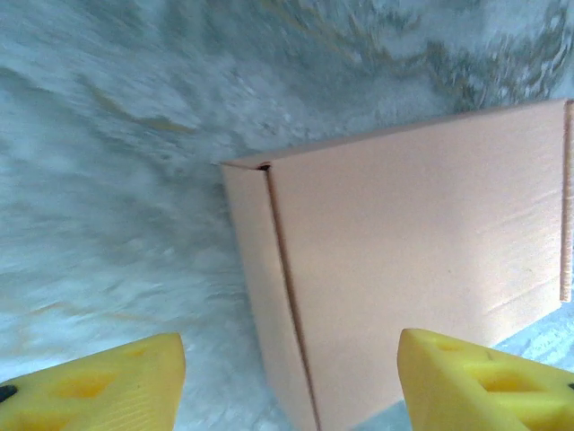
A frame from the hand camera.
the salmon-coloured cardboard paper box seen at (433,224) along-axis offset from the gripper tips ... 45 millimetres
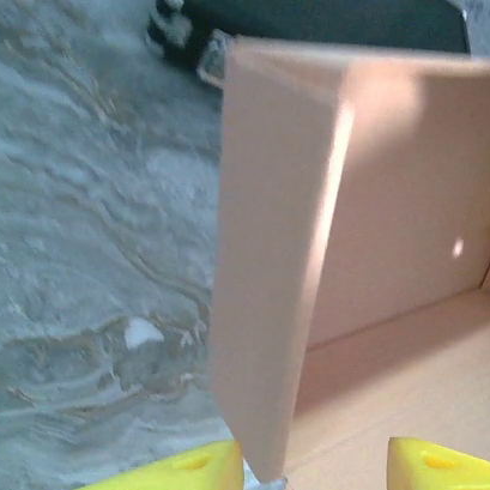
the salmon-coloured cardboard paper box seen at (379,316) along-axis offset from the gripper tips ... 108 millimetres
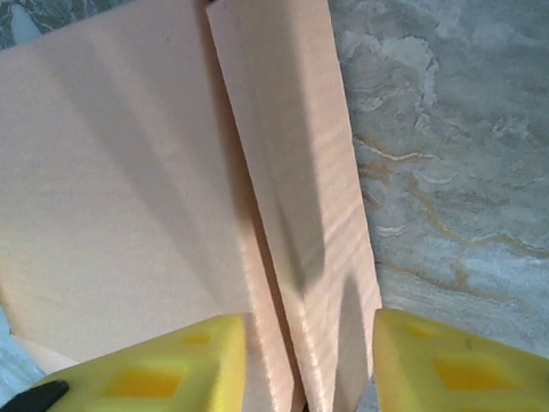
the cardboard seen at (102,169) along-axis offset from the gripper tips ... 31 millimetres
